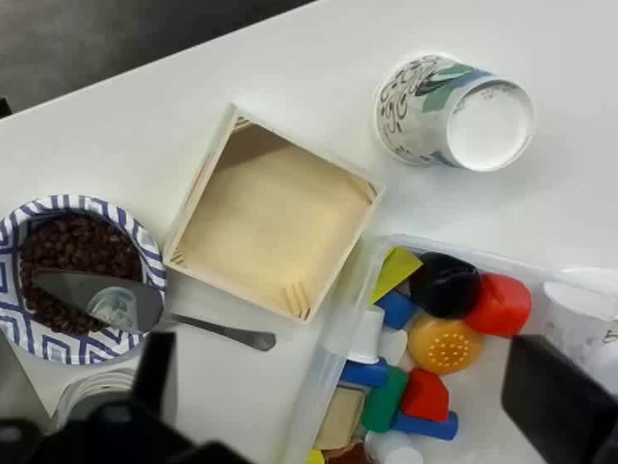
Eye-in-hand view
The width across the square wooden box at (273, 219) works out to 143 mm.
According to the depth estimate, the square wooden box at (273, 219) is 532 mm from the camera.
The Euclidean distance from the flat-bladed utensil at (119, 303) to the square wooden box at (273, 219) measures 152 mm.
